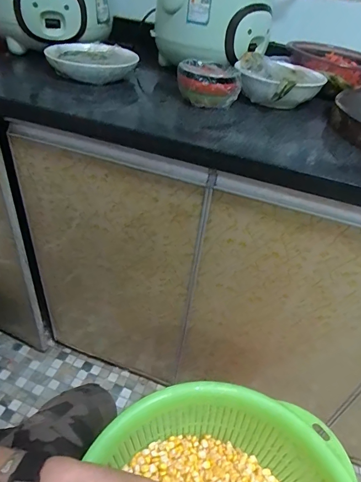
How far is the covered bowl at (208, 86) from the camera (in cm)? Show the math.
Edge pixels: (177, 82), (240, 82)
Actual size ≈ 11.9 cm
Size in pixels = 240 - 177 = 63 px
Focal length ≈ 340 px
Distance = focal length * actual size / size in pixels = 340 * 11.9 / 63 = 64.2 cm
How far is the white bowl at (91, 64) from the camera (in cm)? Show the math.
Edge pixels: (46, 59), (139, 59)
Actual size ≈ 19.8 cm
Size in pixels = 139 - 46 = 93 px
Distance = focal length * actual size / size in pixels = 340 * 19.8 / 93 = 72.4 cm
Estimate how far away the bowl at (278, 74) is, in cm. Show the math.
Edge pixels: (234, 64), (320, 90)
Actual size ≈ 18.0 cm
Size in pixels = sqrt((320 - 234)^2 + (90 - 64)^2) = 90 px
Distance = focal length * actual size / size in pixels = 340 * 18.0 / 90 = 68.0 cm
